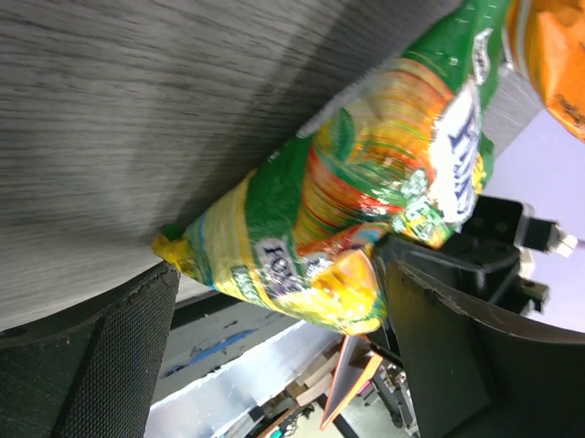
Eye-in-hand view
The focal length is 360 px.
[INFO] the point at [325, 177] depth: 12.2 centimetres.
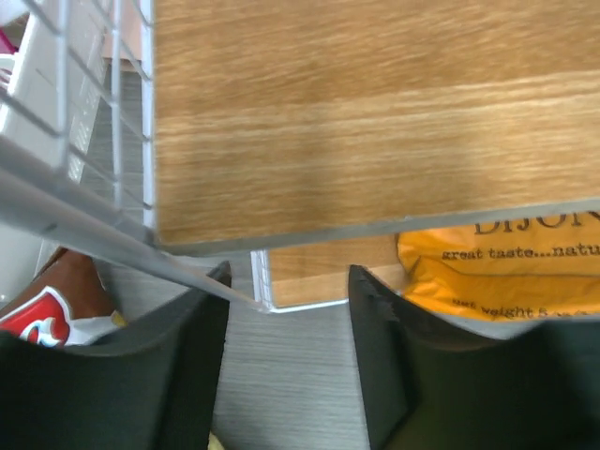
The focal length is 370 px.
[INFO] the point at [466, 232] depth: 26.4 centimetres.
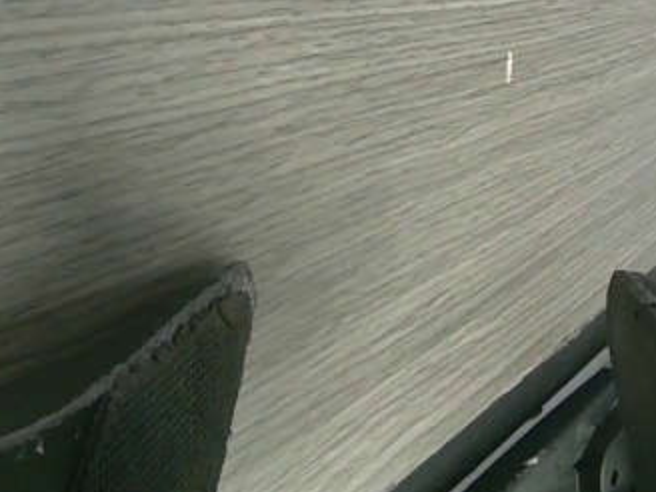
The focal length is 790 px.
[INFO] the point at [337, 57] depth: 16.6 centimetres.
